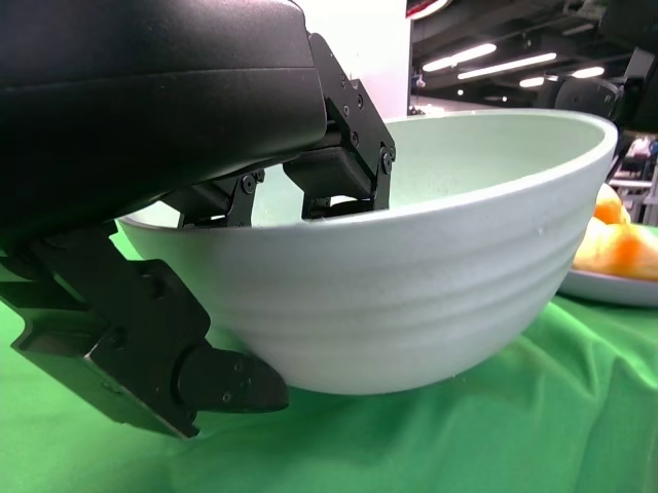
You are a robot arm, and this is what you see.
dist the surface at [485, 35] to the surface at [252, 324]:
715 centimeters.
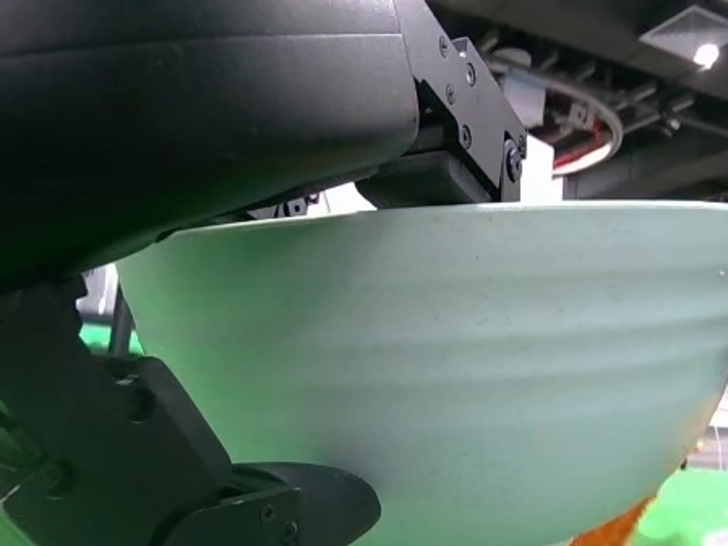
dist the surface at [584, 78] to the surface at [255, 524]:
561 centimeters.
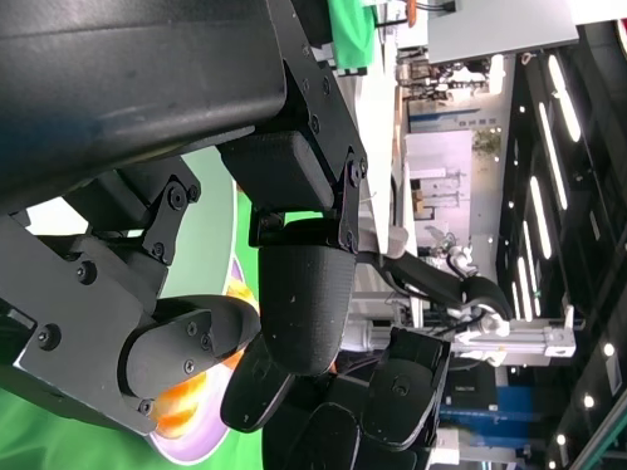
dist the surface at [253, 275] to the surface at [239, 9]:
51 centimeters.
